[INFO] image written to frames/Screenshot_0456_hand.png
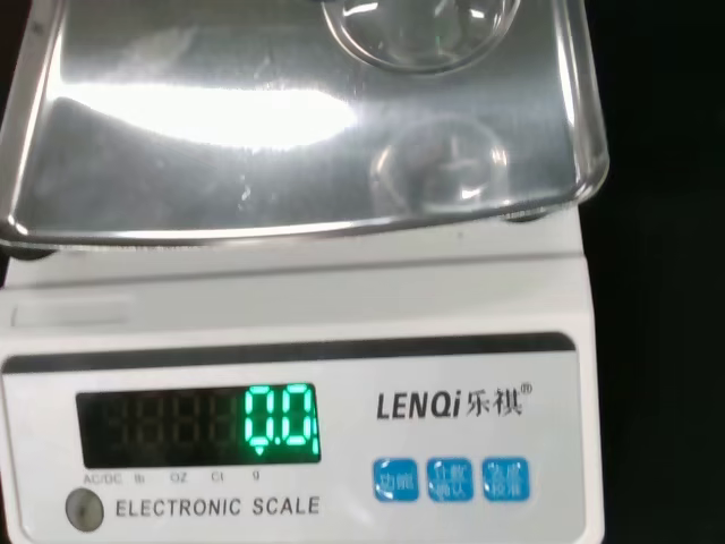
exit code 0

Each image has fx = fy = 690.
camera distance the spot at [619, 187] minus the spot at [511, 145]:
6.2 cm
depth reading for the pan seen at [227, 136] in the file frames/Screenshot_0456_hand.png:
21.9 cm
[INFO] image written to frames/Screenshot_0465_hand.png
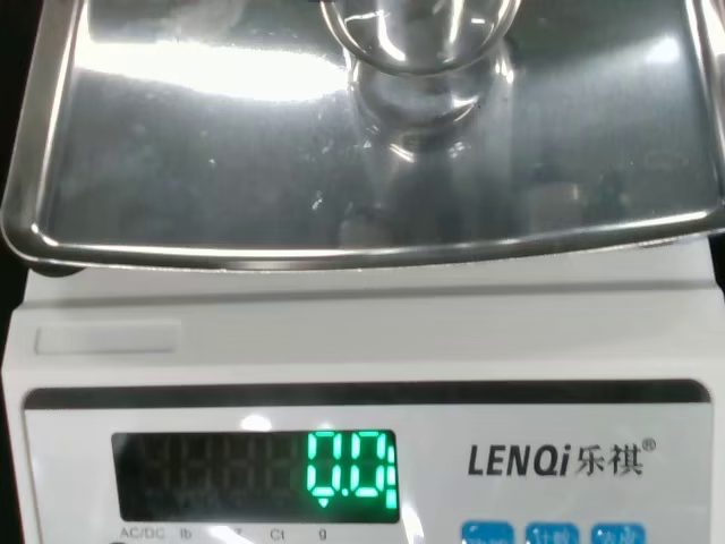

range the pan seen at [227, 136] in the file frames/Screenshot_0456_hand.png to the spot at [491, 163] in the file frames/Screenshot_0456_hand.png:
8.3 cm
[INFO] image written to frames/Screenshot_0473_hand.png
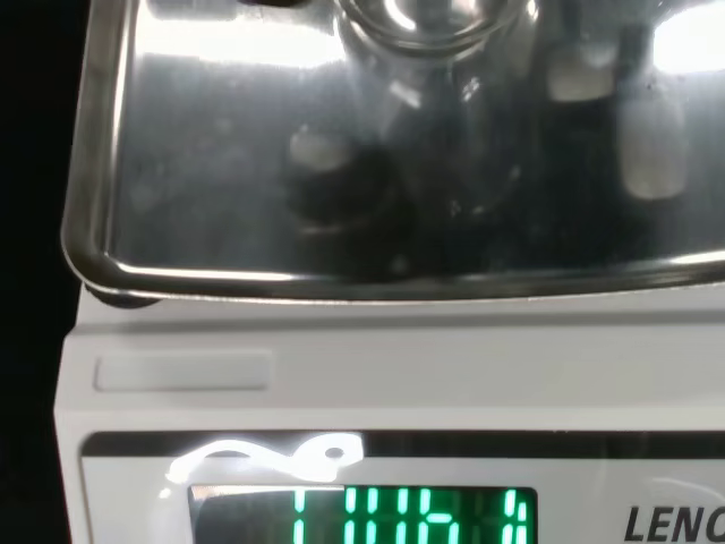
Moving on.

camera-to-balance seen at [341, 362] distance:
15.4 cm
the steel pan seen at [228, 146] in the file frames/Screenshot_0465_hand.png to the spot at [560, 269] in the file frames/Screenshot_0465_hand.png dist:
9.3 cm
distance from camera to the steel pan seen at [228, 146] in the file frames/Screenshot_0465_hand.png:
18.4 cm
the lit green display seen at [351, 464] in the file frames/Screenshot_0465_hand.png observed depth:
18.2 cm
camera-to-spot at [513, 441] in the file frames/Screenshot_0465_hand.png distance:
17.6 cm
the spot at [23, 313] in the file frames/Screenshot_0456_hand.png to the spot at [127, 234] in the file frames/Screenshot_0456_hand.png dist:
4.9 cm
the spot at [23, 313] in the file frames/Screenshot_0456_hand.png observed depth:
22.5 cm
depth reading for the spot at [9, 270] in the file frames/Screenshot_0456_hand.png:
23.3 cm
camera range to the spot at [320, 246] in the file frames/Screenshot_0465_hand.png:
17.0 cm
